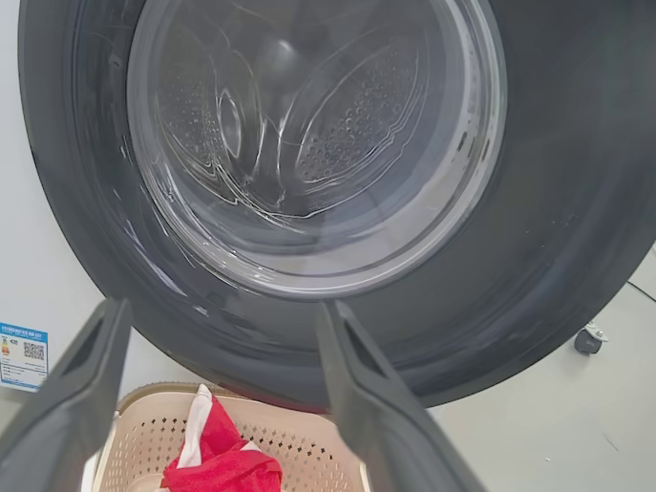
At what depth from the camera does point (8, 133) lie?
1.171ft

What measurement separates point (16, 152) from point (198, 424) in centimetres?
31.8

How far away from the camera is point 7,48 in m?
0.316

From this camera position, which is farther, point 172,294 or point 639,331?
point 639,331

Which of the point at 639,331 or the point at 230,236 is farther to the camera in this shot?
the point at 639,331

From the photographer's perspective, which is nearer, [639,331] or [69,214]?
[69,214]

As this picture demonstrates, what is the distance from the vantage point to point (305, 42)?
391 mm

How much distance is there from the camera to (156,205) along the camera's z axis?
0.390m

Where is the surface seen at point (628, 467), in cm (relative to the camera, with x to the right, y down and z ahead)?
(44.8, 33.5, 80.0)

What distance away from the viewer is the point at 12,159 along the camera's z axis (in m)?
0.374

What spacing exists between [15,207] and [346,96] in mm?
331

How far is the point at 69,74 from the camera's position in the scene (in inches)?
12.61

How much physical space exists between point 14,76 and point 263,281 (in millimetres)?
276

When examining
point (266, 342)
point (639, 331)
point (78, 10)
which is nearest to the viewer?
point (78, 10)

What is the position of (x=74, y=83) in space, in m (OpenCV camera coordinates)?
(-0.194, -0.126, 0.325)

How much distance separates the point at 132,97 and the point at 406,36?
0.764ft

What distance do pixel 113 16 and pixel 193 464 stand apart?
0.406m

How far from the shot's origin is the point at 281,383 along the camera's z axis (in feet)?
1.355

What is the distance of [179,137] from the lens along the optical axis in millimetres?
396

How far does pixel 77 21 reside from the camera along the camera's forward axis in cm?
30.3

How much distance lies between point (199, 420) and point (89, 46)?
14.33 inches

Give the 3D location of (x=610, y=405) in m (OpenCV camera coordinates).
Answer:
(0.467, 0.268, 0.888)

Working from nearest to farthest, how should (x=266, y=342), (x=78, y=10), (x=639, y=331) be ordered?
(x=78, y=10)
(x=266, y=342)
(x=639, y=331)
